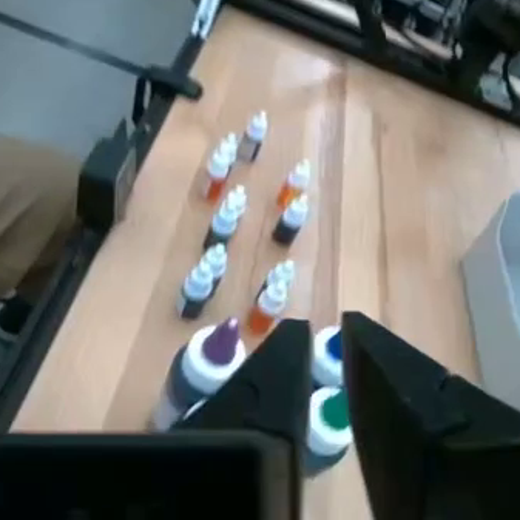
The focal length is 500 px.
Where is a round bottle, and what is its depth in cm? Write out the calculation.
Pixel: (330, 435)
Edges: (326, 468), (334, 388)
Apparent span = √((334 − 326)² + (468 − 388)²) = 80 px
True span ≈ 3.7 cm
Depth = focal length × true span / apparent span = 500 × 3.7 / 80 = 23.1 cm
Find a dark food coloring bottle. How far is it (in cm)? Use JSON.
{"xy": [293, 218], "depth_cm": 40.0}
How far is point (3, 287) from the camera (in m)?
0.687
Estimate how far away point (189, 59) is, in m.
0.547
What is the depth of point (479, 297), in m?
0.436
